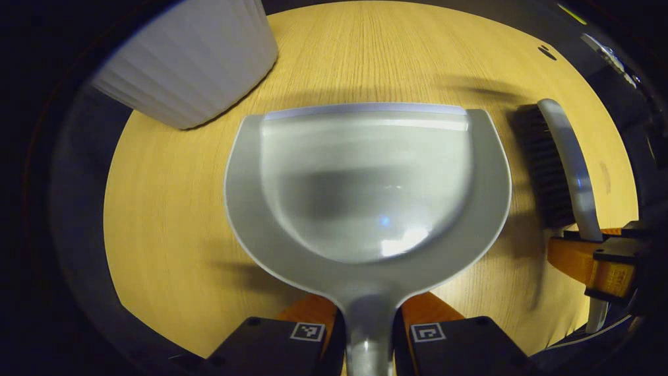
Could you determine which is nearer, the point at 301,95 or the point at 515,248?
the point at 515,248

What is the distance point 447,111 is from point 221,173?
200mm

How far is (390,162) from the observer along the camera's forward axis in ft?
0.48

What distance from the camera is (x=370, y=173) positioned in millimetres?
147

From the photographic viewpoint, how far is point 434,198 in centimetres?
13.6

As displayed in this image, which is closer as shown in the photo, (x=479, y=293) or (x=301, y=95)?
(x=479, y=293)

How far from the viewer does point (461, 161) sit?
0.450 ft

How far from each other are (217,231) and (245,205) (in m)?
0.06

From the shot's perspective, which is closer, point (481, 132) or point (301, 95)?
point (481, 132)

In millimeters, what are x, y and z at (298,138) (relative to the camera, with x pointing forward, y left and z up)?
(157, 28, 44)

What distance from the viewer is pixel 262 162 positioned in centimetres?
15.9

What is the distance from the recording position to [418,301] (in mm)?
87

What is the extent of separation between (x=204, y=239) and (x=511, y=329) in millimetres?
307

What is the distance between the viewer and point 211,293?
0.15m

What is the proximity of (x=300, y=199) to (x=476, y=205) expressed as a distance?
12.6 centimetres

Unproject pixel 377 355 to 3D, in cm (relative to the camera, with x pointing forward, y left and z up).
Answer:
(7.4, -1.8, -9.8)

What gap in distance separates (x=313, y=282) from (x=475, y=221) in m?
0.11

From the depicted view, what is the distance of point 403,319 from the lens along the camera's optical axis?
7.4cm

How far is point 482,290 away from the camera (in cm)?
11.7

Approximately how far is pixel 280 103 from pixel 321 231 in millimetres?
136

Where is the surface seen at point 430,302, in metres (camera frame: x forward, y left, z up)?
(0.085, -0.048, -0.067)
